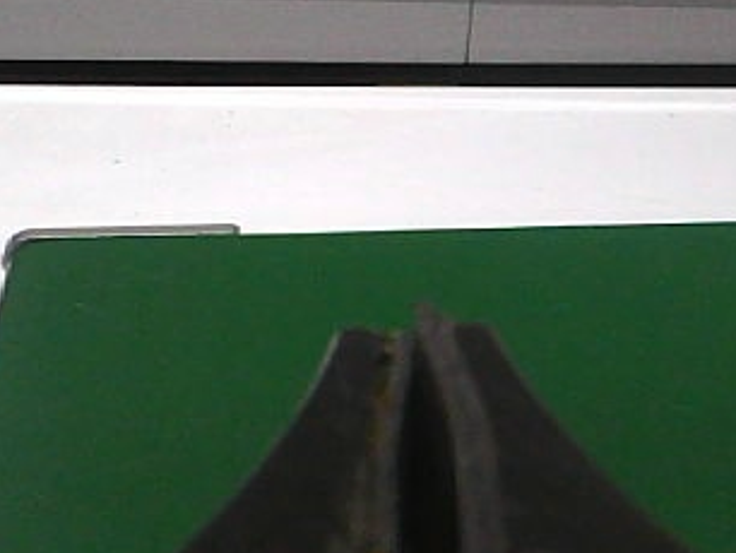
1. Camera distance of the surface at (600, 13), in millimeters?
It's roughly 582 mm from the lens.
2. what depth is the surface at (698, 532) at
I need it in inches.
Around 13.4 in.
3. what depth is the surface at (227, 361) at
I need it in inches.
The surface at (227, 361) sits about 15.0 in away.
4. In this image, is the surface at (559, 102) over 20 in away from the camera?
yes
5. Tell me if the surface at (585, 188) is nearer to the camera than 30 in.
yes
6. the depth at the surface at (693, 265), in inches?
Roughly 16.3 in.
